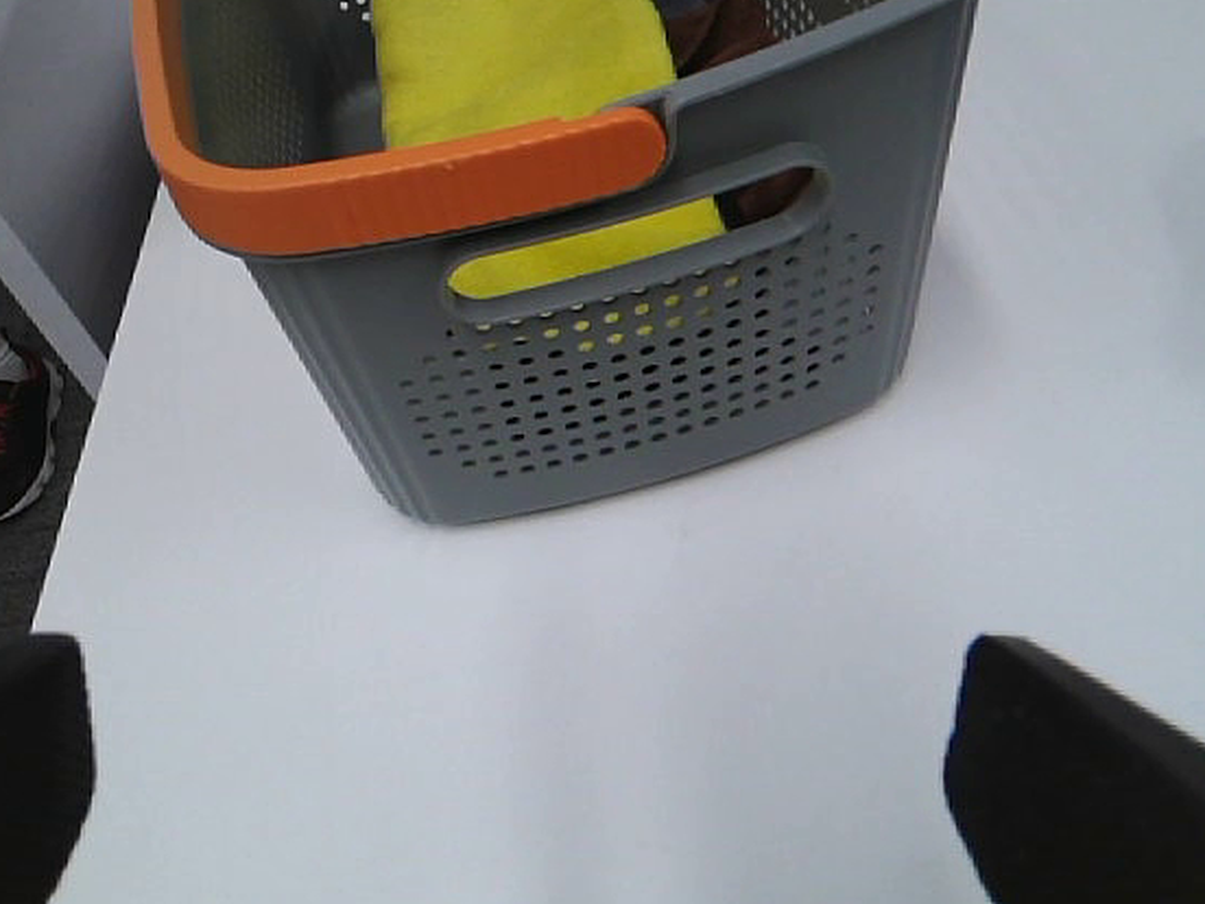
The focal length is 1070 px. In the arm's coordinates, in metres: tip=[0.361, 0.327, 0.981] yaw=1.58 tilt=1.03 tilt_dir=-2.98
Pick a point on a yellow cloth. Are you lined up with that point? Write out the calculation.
Yellow cloth: pixel (520, 49)
Spot straight below the gripper: below the image
Gap right in the image ≈ -0.041 m
Gap up in the image ≈ 0.392 m
Image right, in the arm's axes = (cos(yaw), sin(yaw)) = (cos(1.58), sin(1.58)) = (-0.009, 1.000)
Image up, in the arm's axes = (-sin(yaw), cos(yaw)) = (-1.000, -0.009)
Move = gap right · image right + gap up · image up = -0.041 · (-0.009, 1.000) + 0.392 · (-1.000, -0.009) = (-0.392, -0.045) m
Goal = tip + move = (0.361, 0.327) + (-0.392, -0.045) = (-0.031, 0.282) m
Distance to move = √((-0.392)² + (-0.045)²) = 0.395 m
Lined up (within 0.02 m)? 0.395 ≥ 0.02, so no
